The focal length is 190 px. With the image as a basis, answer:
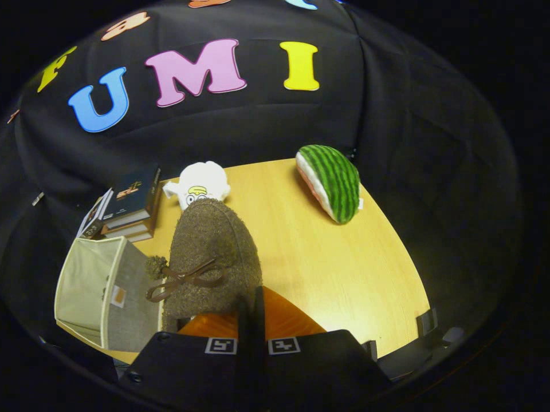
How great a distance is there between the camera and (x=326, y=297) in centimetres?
33.3

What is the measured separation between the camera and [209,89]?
558 mm

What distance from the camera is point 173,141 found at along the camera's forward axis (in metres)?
0.664

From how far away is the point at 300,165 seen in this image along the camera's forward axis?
1.747ft

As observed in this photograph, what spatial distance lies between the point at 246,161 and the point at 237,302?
0.798 meters

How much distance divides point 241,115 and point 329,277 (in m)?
0.721

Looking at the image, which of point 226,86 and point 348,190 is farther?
point 226,86

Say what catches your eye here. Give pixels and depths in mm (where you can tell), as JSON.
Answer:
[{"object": "beige fabric storage box", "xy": [103, 292]}, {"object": "bow", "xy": [181, 276], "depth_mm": 115}, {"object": "white plush toy", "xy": [197, 184], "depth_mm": 485}]

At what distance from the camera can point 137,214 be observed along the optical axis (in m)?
0.404

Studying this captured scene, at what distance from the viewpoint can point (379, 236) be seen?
435 millimetres

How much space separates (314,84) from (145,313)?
1.034 meters

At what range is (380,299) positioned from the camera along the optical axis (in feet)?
1.012

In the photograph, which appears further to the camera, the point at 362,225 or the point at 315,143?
the point at 315,143

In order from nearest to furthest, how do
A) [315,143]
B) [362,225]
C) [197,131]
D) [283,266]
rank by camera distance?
[283,266], [362,225], [197,131], [315,143]

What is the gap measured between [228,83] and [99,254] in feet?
2.537

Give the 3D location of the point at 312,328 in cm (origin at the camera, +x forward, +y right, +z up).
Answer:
(7.6, 2.2, -7.2)

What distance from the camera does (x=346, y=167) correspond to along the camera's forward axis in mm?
453

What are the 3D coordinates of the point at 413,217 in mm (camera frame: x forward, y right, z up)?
(705, 654, -50)
